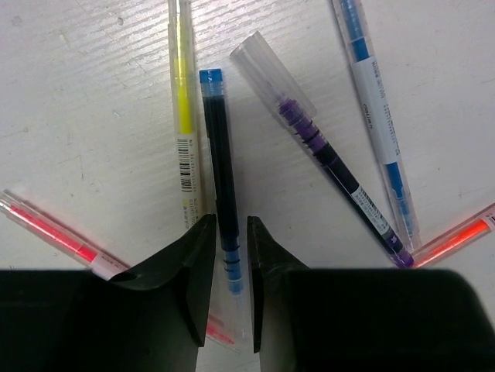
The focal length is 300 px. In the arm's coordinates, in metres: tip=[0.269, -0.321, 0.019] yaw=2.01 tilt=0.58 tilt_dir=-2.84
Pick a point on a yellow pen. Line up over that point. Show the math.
Yellow pen: at (181, 52)
Spot straight below the gripper: (230, 223)
Error right in the image: about -0.019 m
Error up in the image: about 0.076 m
Image right, in the arm's axes = (cos(yaw), sin(yaw)) = (cos(2.01), sin(2.01)) = (-0.425, 0.905)
Image up, in the arm's axes = (-sin(yaw), cos(yaw)) = (-0.905, -0.425)
Move = error right * image right + error up * image up = -0.019 * (-0.425, 0.905) + 0.076 * (-0.905, -0.425) = (-0.061, -0.049) m
Target = tip + move = (0.269, -0.321) + (-0.061, -0.049) = (0.208, -0.370) m
Length of the move = sqrt((-0.061)^2 + (-0.049)^2) = 0.078 m
Lined up already (within 0.02 m)? 0.078 >= 0.02, so no
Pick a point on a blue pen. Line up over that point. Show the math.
Blue pen: at (349, 13)
Spot straight below the gripper: (230, 223)
Error right in the image: about 0.050 m
Error up in the image: about 0.092 m
Image right, in the arm's axes = (cos(yaw), sin(yaw)) = (cos(2.01), sin(2.01)) = (-0.425, 0.905)
Image up, in the arm's axes = (-sin(yaw), cos(yaw)) = (-0.905, -0.425)
Move = error right * image right + error up * image up = 0.050 * (-0.425, 0.905) + 0.092 * (-0.905, -0.425) = (-0.105, 0.006) m
Target = tip + move = (0.269, -0.321) + (-0.105, 0.006) = (0.164, -0.315) m
Length of the move = sqrt((-0.105)^2 + 0.006^2) = 0.105 m
Lined up already (within 0.02 m)? 0.105 >= 0.02, so no
